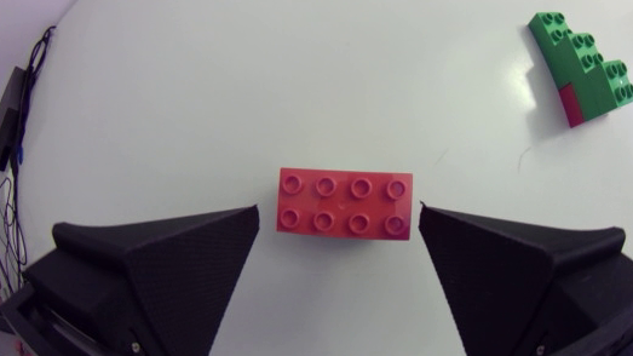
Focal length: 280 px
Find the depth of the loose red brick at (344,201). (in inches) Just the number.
4.9
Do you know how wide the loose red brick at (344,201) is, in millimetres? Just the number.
32
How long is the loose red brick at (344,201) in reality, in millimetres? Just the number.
63
